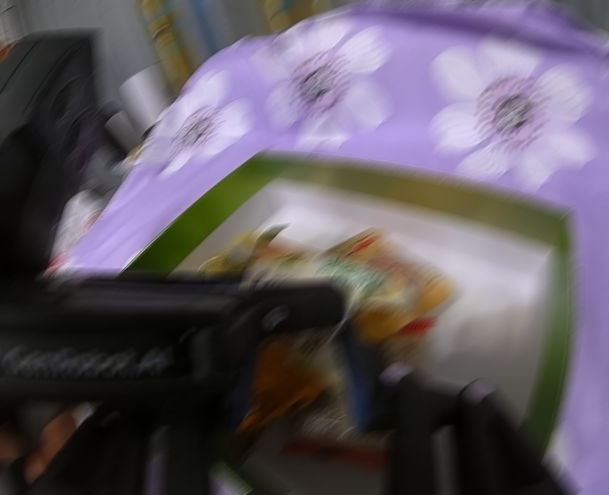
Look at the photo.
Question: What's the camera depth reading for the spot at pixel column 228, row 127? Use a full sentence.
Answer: Seen from the camera, the spot at pixel column 228, row 127 lies at a depth of 0.500 meters.

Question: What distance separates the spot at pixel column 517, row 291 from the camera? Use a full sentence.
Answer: From the viewpoint of this photo, the spot at pixel column 517, row 291 is 0.157 meters away.

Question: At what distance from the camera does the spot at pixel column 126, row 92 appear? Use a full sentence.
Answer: The camera is separated from the spot at pixel column 126, row 92 by 1.039 meters.

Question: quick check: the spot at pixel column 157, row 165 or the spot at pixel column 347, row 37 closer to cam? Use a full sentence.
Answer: The nearer to the camera, of the spot at pixel column 157, row 165 and the spot at pixel column 347, row 37, is the spot at pixel column 347, row 37.

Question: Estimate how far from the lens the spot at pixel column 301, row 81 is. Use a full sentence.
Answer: Measured from the camera, the spot at pixel column 301, row 81 is 0.386 meters away.

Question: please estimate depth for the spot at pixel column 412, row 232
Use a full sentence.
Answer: The distance from the camera to the spot at pixel column 412, row 232 is 0.206 meters.

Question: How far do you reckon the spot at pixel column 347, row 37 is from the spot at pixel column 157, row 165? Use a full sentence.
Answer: The spot at pixel column 347, row 37 and the spot at pixel column 157, row 165 sit about 0.416 meters from each other.

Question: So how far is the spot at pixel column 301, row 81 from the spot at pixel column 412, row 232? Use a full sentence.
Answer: The spot at pixel column 412, row 232 lies at a distance from the spot at pixel column 301, row 81 of about 0.321 meters.

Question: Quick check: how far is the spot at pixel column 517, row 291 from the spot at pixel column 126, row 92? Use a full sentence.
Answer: Measured in 3D, the distance from the spot at pixel column 517, row 291 to the spot at pixel column 126, row 92 is 1.599 meters.

